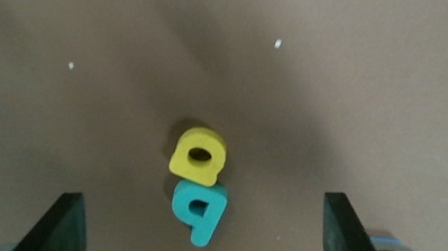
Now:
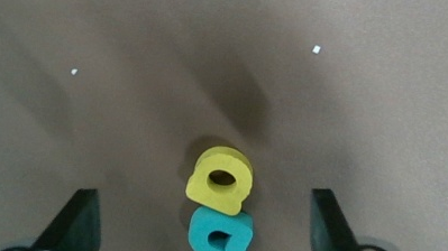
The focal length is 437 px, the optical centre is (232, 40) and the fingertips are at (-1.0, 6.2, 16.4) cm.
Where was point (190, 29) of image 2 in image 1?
[171, 27]
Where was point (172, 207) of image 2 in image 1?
[157, 181]
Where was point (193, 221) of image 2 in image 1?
[176, 192]
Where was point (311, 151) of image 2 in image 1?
[276, 131]
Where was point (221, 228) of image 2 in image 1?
[200, 197]
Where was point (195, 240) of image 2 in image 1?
[178, 208]
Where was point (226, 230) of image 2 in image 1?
[204, 199]
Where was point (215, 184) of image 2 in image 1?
[194, 159]
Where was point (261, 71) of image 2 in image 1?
[231, 62]
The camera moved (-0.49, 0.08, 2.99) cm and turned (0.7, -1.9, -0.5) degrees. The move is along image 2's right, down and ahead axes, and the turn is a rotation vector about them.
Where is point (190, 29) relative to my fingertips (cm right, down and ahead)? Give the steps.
In image 1: (171, 27)
Lens distortion: small
Without the rotation = (171, 27) rotated by (-0.7, 1.9, 0.5) degrees = (186, 32)
Parallax in x = 186 - 190 = -4 px, too small to triangulate
Depth by eye ≈ 16.8 cm
Right of the camera = (x - centre x) * depth / focal length = (190 - 232) * 16.8 / 437 = -1.6 cm
Down from the camera = (y - centre y) * depth / focal length = (29 - 40) * 16.8 / 437 = -0.4 cm
From the fingertips = (right, down, depth) - fingertips = (-1.6, -0.4, 16.8) - (-1.0, 6.2, 16.4) = (-0.6, -6.6, 0.4) cm
Would closing now pinch that exact spot? no
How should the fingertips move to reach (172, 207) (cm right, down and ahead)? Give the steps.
In image 1: (157, 181)
Lens distortion: small
Without the rotation = (157, 181) rotated by (-0.7, 1.9, 0.5) degrees = (170, 186)
Parallax in y = 186 - 207 = -21 px
Pixels from centre = 186 - 40 = 146 px
Depth = (focal length * move down - pixels from centre * move ahead) / parallax = (437 * 0.08 - 146 * 2.99) / (-21) = (34.96 - 436.54) / (-21) = -401.58 / (-21) = 19.1 cm
Right of the camera = (x - centre x) * depth / focal length = (172 - 232) * 19.1 / 437 = -2.6 cm
Down from the camera = (y - centre y) * depth / focal length = (207 - 40) * 19.1 / 437 = 7.3 cm
From the fingertips = (right, down, depth) - fingertips = (-2.6, 7.3, 19.1) - (-1.0, 6.2, 16.4) = (-1.6, 1.1, 2.7) cm
Would closing now pinch that exact spot? no
